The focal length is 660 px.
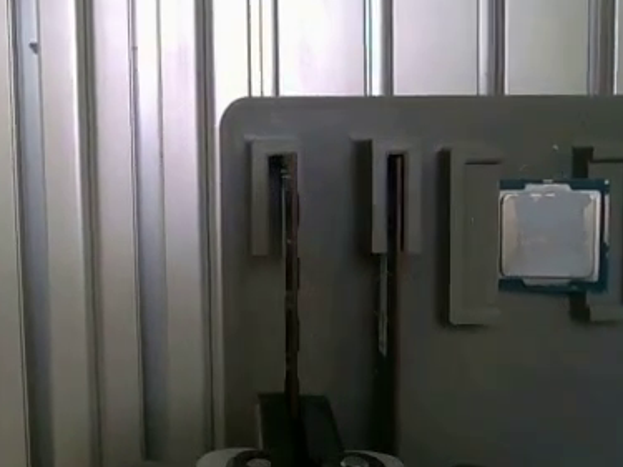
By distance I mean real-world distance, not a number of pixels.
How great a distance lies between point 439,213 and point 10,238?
0.143m

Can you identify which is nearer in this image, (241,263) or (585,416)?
(241,263)

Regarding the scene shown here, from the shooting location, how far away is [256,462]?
0.389 feet

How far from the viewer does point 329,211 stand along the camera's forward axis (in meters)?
0.216

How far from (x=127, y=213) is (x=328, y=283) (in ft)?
0.233

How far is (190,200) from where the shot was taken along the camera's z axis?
0.218m

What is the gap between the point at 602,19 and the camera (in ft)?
0.764

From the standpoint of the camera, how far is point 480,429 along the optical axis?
0.233m

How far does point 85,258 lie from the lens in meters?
0.215

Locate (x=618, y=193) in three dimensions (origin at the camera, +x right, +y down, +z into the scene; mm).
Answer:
(99, -13, 222)

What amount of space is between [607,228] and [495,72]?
63mm

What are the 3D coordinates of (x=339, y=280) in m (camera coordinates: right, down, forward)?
(0.009, 0.015, 0.220)

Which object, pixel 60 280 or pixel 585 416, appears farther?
pixel 585 416

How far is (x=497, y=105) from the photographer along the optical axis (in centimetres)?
22.2

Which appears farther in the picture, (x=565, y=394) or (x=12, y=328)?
(x=565, y=394)

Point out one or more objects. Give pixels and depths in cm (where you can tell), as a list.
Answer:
- ram [289, 288]
- square silver processor chip [552, 231]: 22.0 cm
- grey parts fixture [509, 388]: 23.3 cm

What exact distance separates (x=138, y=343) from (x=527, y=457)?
140 millimetres

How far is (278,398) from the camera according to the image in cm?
15.7
